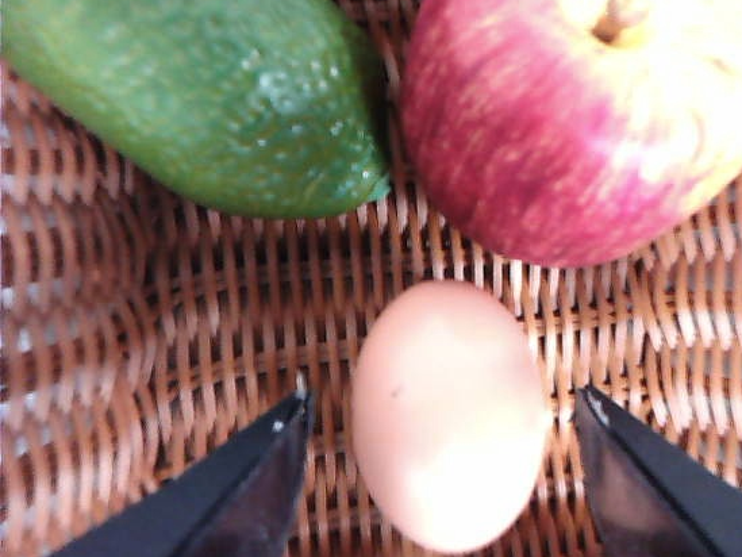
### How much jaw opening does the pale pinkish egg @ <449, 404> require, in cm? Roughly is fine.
4

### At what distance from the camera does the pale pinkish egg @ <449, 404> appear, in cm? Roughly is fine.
12

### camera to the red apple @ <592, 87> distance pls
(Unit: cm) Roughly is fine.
9

